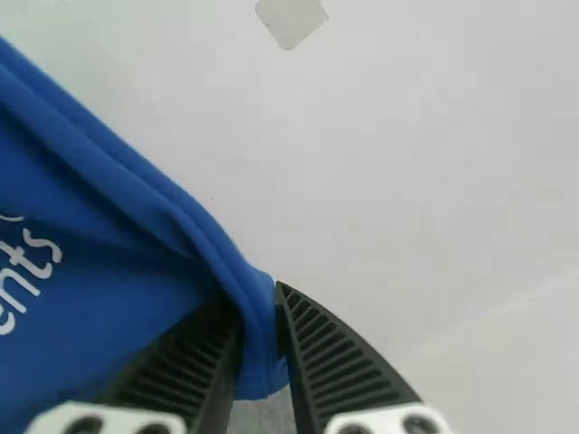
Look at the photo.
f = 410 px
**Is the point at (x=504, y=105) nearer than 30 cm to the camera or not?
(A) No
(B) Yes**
(A)

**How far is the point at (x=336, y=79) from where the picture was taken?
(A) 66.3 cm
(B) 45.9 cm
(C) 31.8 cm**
(B)

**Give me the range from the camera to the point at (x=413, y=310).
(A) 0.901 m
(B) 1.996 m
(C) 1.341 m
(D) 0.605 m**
(D)

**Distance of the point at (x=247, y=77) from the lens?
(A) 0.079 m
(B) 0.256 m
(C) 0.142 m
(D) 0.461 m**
(D)

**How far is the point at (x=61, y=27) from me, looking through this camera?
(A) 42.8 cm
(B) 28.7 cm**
(A)

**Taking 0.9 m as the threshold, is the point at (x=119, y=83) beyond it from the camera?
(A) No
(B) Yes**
(A)

